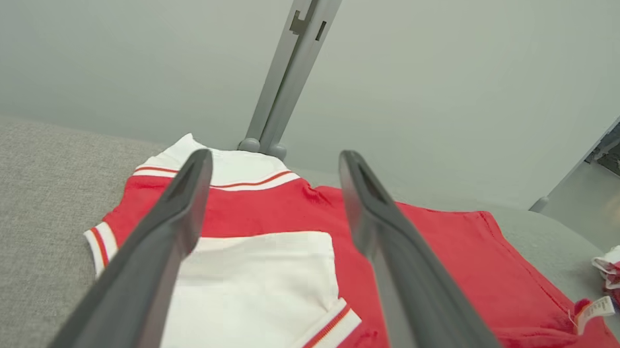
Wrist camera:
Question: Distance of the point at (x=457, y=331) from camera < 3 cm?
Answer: no

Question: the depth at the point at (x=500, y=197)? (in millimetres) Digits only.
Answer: 1052

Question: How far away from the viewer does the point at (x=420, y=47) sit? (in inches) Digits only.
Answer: 25.0

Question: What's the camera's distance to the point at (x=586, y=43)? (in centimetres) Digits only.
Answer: 77.8

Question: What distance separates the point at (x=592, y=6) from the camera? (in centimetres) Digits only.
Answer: 71.6

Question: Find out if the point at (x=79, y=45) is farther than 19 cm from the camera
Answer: yes

